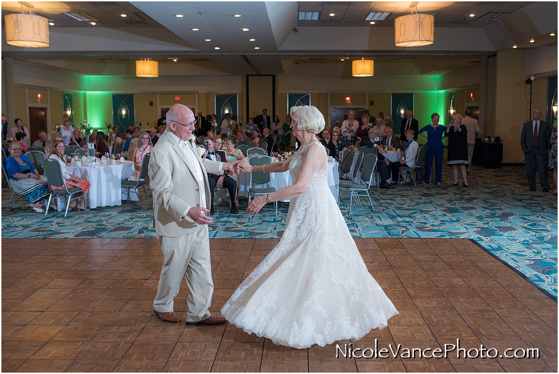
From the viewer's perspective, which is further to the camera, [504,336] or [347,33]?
[347,33]

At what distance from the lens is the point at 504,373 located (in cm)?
270

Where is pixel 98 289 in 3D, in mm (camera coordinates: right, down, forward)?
(-1601, 904, 4141)

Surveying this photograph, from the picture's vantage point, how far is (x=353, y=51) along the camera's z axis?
43.2 feet

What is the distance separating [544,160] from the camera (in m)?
9.42

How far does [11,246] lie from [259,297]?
4142 millimetres

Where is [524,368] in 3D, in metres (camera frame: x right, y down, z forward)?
(1.44, 1.07, 2.76)

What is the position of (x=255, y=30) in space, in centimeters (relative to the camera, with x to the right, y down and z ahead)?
(-53, -340, 1018)

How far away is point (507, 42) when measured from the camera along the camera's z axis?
1255cm

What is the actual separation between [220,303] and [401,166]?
7.41 meters

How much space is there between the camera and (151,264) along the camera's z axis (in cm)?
485

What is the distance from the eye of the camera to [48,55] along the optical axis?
13.6 metres

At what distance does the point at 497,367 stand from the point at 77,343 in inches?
104

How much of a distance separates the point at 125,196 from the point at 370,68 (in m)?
8.40

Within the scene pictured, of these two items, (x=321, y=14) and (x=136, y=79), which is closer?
(x=321, y=14)

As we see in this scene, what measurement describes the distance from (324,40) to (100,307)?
10726 millimetres

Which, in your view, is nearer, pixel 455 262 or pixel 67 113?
pixel 455 262

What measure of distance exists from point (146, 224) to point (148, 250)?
1.53 m

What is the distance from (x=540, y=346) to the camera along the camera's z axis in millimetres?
3018

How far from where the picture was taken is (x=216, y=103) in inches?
839

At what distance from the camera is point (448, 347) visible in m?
3.02

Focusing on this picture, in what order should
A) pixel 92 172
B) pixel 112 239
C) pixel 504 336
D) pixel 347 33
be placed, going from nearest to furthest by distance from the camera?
pixel 504 336, pixel 112 239, pixel 92 172, pixel 347 33

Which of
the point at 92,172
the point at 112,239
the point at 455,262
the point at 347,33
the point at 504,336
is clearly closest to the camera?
the point at 504,336
